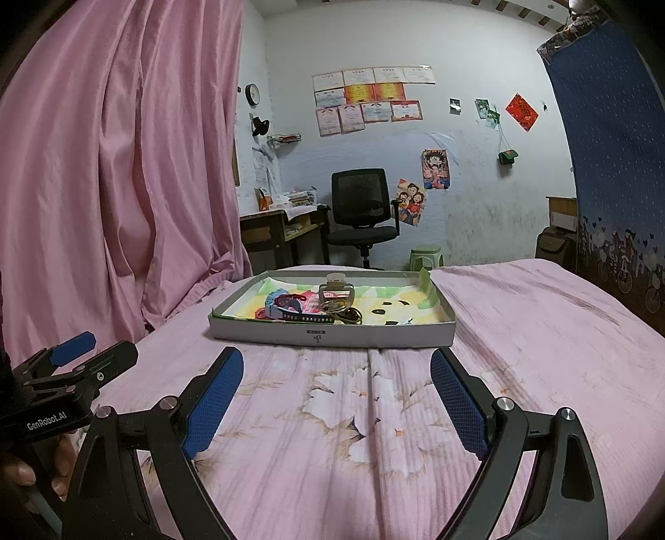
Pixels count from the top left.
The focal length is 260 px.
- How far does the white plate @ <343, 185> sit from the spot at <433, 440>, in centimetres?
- No white plate visible
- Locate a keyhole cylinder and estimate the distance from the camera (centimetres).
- Not in view
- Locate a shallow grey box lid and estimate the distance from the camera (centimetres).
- <332, 334>, 31.3 centimetres
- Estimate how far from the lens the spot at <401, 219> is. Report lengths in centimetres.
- 215.3 centimetres
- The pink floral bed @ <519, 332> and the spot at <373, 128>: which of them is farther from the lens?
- The spot at <373, 128>
